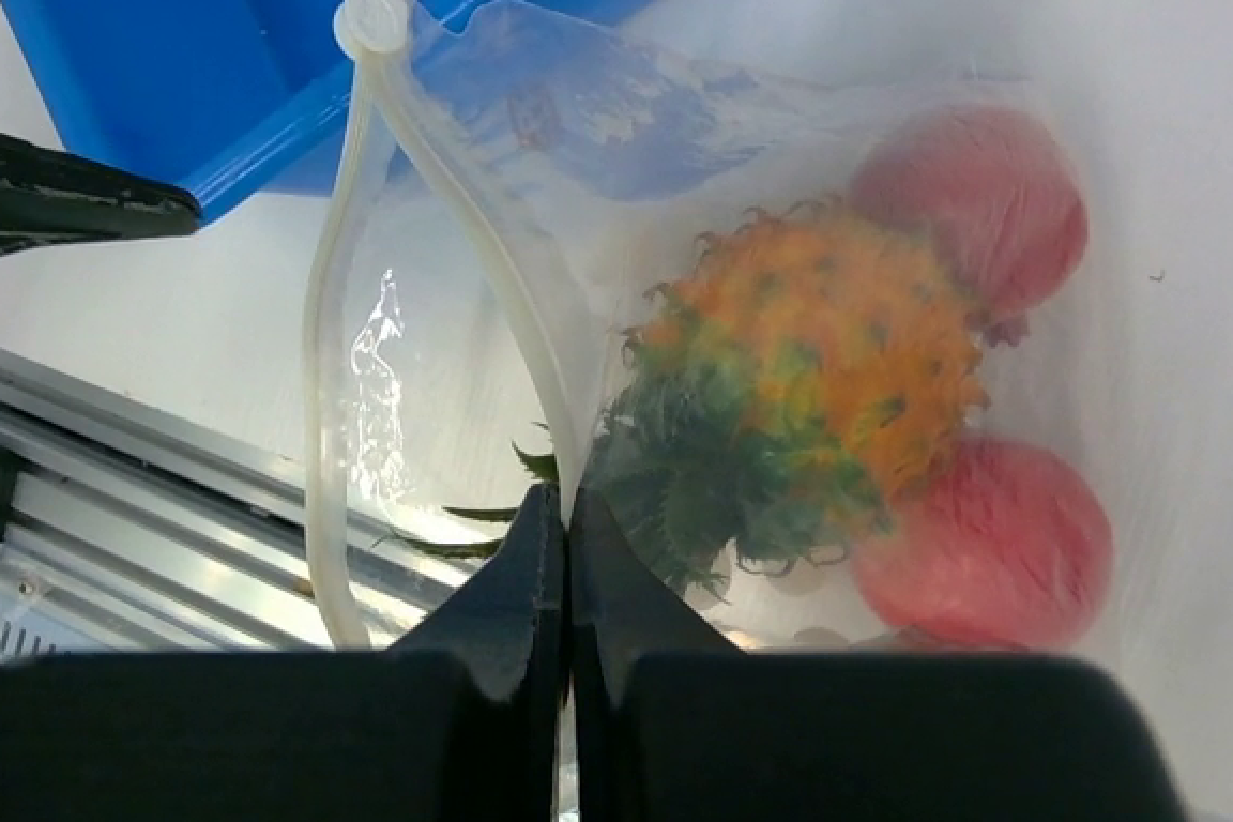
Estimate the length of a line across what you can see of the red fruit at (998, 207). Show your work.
Actual span ≈ 8.4 cm
Opposite edges: (902, 129), (1073, 267)
Apparent span = √((1073 - 902)² + (267 - 129)²) = 220 px
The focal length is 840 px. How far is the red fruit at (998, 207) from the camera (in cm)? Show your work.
Distance = focal length × actual span / apparent span = 840 × 8.4 / 220 = 32.1 cm
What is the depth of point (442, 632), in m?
0.083
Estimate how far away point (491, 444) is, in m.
0.381
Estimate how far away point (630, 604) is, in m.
0.091
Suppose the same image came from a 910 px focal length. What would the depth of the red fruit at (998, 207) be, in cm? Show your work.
Distance = focal length × actual span / apparent span = 910 × 8.4 / 220 = 34.7 cm
